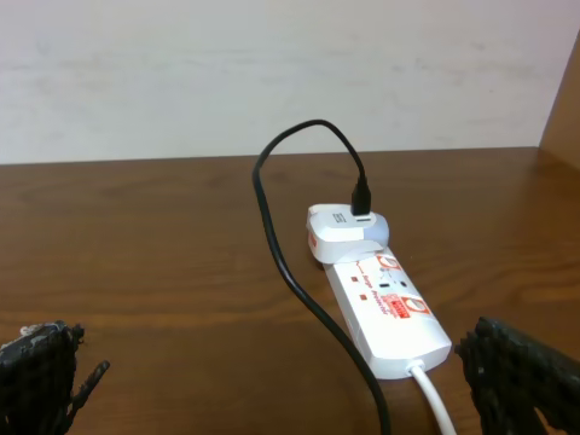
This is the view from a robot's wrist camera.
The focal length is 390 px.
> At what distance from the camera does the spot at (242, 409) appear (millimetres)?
259 millimeters
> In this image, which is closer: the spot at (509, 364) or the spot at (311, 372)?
The spot at (509, 364)
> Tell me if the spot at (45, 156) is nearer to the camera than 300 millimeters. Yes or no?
No
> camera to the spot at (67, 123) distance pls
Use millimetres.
548 millimeters
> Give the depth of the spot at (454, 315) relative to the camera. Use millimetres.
347 millimeters
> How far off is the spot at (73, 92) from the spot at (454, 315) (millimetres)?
548 millimeters
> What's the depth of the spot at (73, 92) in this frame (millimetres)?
528 millimeters
